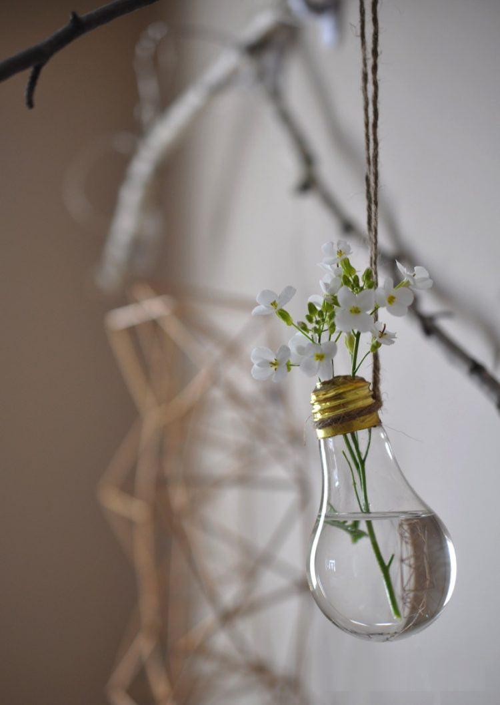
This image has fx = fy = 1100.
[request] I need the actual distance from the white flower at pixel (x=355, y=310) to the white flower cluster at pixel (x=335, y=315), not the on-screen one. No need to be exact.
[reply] 20mm
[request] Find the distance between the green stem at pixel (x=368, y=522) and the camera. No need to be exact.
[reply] 427mm
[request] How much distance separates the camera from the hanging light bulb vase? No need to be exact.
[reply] 426mm
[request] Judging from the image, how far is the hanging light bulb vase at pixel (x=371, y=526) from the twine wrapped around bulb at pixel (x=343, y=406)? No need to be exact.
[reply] 48mm
